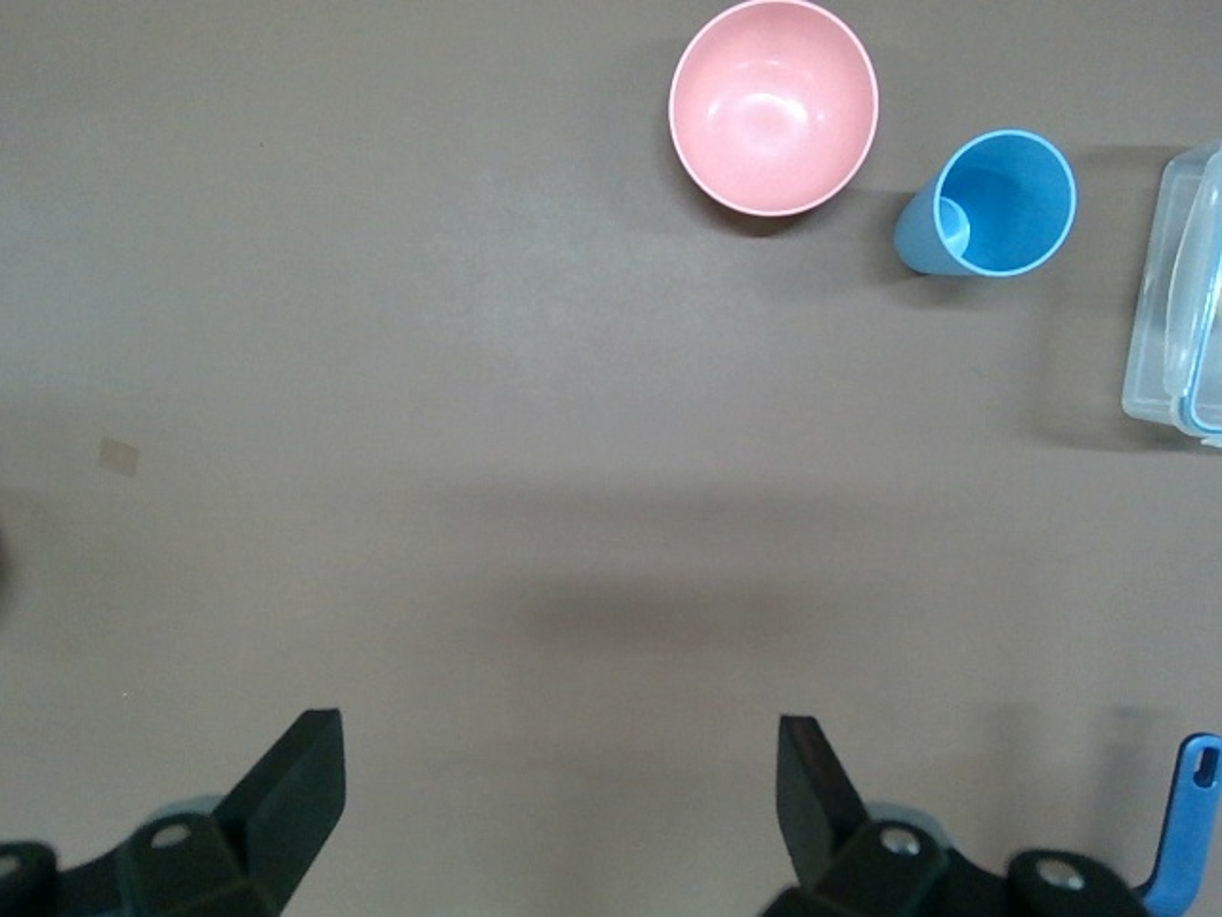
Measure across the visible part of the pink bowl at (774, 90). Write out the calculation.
Real size: about 13.6 cm
Edge pixels: (669, 107), (877, 107)
Size in the image = 877 - 669 = 208 px
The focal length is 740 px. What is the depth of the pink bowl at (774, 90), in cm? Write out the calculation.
Depth = focal length * real size / size in the image = 740 * 13.6 / 208 = 48.4 cm
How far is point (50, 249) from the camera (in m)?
0.550
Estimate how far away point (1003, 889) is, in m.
0.100
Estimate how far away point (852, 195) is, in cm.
53.7
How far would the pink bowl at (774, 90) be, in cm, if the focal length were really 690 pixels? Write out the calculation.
Depth = focal length * real size / size in the image = 690 * 13.6 / 208 = 45.1 cm
